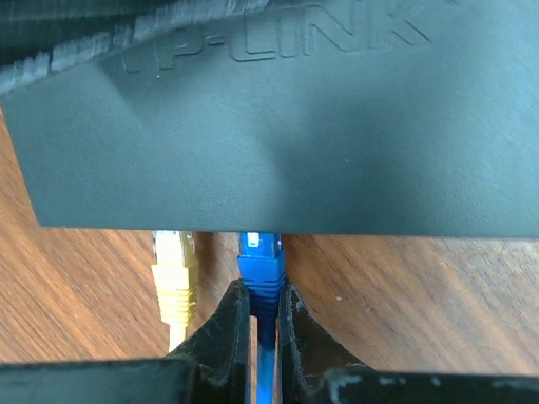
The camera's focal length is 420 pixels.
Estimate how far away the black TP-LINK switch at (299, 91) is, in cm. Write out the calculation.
Real size ≈ 5.5 cm
Opposite edges: (299, 5), (299, 231)
Size in pixels = 231 − 5 = 226 px
Distance from the camera = focal length × real size ÷ size in pixels = 420 × 5.5 ÷ 226 = 10.2 cm
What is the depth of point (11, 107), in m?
0.12
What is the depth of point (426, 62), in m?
0.09
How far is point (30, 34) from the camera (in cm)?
7.0
